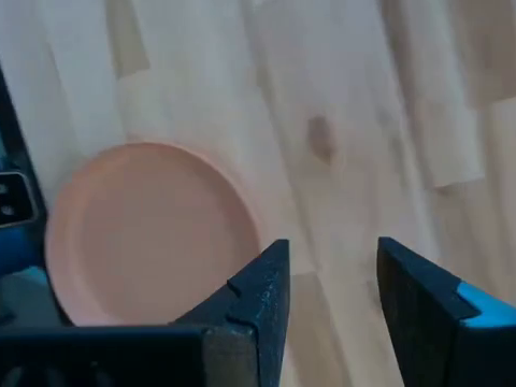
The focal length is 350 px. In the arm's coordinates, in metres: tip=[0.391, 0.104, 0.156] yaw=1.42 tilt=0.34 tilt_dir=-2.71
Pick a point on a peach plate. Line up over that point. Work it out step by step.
Peach plate: at (151, 232)
Going straight down, the gripper lands at: (357, 203)
Error right in the image ≈ -0.172 m
Error up in the image ≈ -0.027 m
Image right, in the arm's axes = (cos(yaw), sin(yaw)) = (cos(1.42), sin(1.42)) = (0.150, 0.989)
Image up, in the arm's axes = (-sin(yaw), cos(yaw)) = (-0.989, 0.150)
Move = error right × image right + error up × image up = -0.172 × (0.150, 0.989) + (-0.027) × (-0.989, 0.150) = (0.001, -0.174) m
Goal = tip + move = (0.391, 0.104) + (0.001, -0.174) = (0.392, -0.070) m
Distance to move = √(0.001² + (-0.174)²) = 0.174 m
Lined up before moving (within 0.02 m)? 0.174 ≥ 0.02, so no
